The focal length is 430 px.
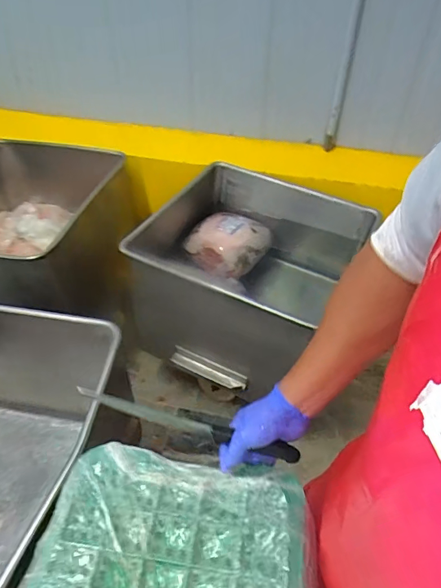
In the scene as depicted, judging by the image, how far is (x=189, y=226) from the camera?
4.921ft

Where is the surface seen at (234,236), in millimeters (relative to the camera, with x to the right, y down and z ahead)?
(51, -204, 1518)

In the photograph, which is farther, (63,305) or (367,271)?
(63,305)

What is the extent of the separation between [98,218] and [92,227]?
0.037 meters

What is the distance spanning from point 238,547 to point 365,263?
1.356 feet

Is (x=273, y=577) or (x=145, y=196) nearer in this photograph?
(x=273, y=577)

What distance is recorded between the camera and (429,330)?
28.6 centimetres

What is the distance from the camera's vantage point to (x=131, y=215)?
5.111 ft

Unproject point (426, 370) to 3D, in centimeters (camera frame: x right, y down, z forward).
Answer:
(13.7, 5.1, 28.2)

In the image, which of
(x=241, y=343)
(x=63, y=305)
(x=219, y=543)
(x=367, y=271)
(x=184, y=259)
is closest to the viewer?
(x=367, y=271)

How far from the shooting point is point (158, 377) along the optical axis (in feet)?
5.905

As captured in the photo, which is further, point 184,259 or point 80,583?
point 184,259

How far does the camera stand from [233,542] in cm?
58.1

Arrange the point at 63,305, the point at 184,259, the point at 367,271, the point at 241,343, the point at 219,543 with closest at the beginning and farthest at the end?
the point at 367,271 → the point at 219,543 → the point at 241,343 → the point at 184,259 → the point at 63,305

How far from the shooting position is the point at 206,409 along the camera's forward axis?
1.607m

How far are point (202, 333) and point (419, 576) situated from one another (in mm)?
1036

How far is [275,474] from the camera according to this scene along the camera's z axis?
0.629m

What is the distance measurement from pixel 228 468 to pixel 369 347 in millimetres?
277

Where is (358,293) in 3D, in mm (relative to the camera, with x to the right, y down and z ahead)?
(168, 0, 518)

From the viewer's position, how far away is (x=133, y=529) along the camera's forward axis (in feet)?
1.979

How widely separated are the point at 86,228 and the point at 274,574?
1167 millimetres

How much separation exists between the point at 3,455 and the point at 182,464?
0.920 metres

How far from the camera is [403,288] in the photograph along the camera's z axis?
50.2cm
